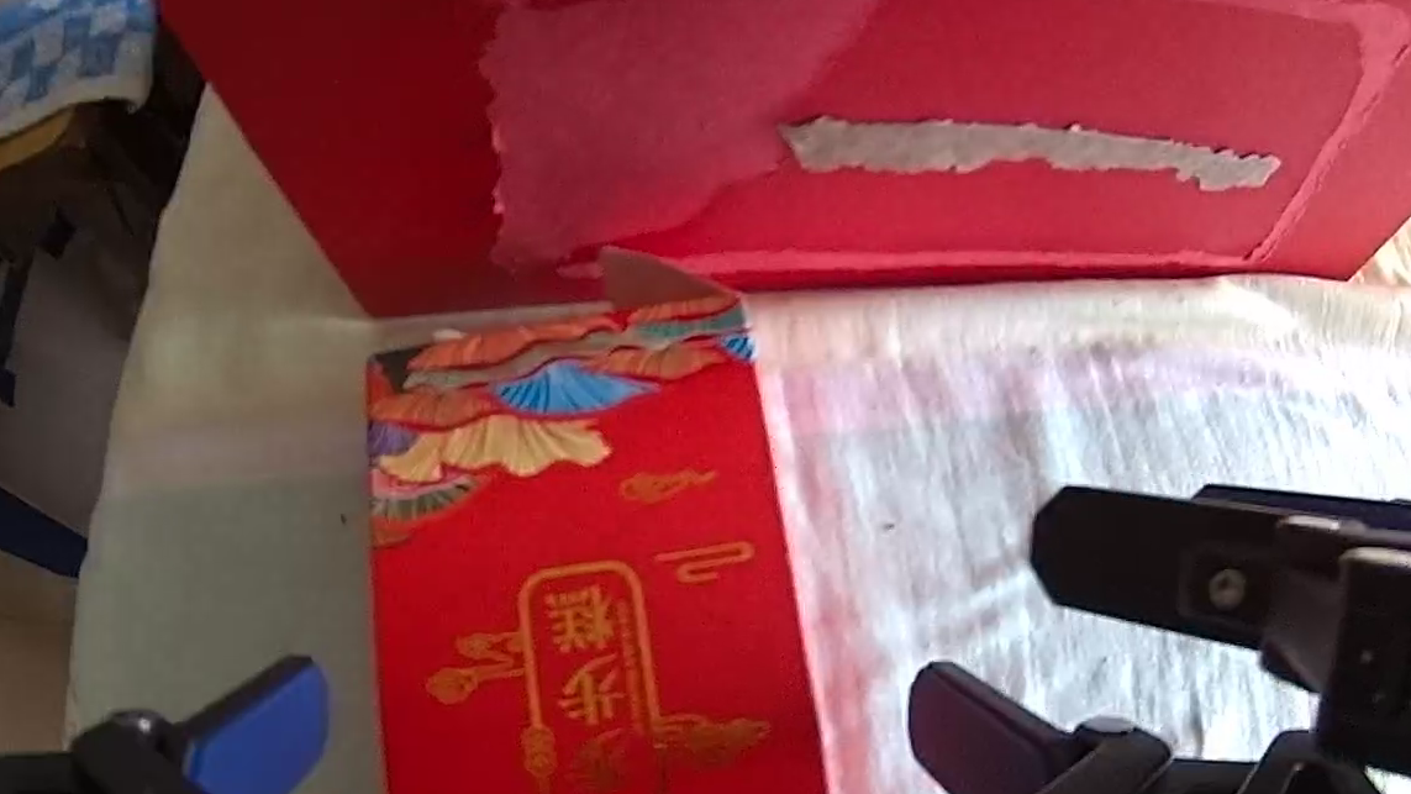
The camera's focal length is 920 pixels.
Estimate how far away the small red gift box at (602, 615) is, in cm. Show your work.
Physical size ≈ 7.1 cm
Opposite edges: (375, 649), (792, 587)
Apparent size = √((792 - 375)² + (649 - 587)²) = 422 px
Distance = focal length · physical size / apparent size = 920 · 7.1 / 422 = 15.5 cm
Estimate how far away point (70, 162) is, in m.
0.341
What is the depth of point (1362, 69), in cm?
13.1
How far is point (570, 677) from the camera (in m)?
0.146
